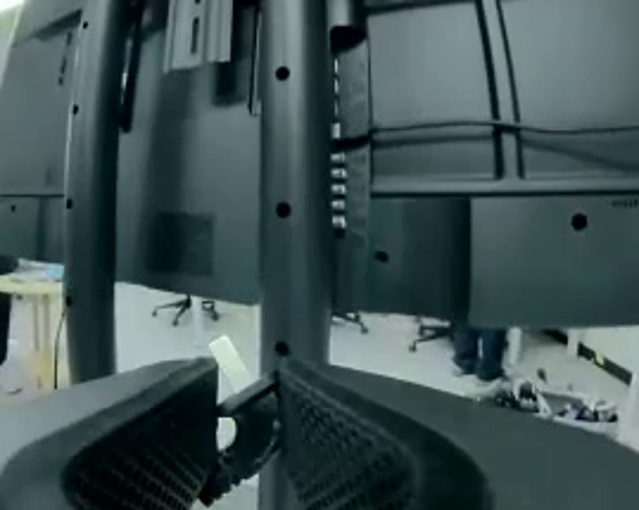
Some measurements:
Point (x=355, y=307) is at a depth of 33.0 cm.
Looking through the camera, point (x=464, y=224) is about 28.7 cm away.
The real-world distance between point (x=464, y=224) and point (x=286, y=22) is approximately 20.5 cm.
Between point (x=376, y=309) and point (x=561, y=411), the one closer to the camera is point (x=376, y=309).
